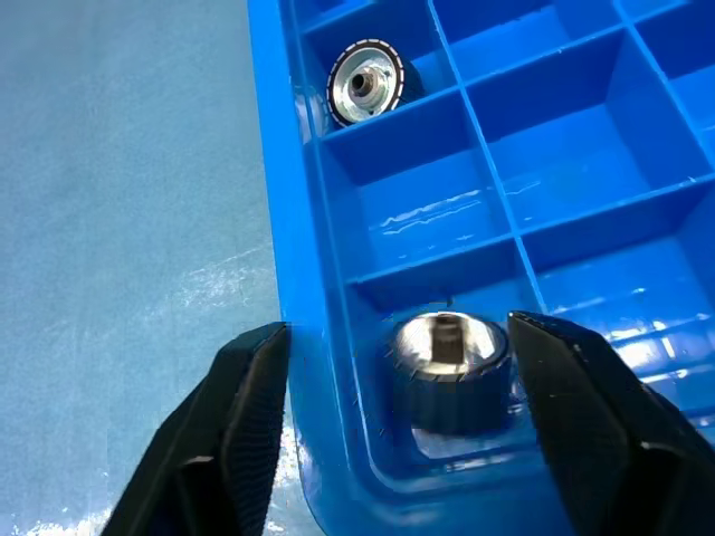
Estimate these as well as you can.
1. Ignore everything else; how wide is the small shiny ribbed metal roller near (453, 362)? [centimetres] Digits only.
2.8
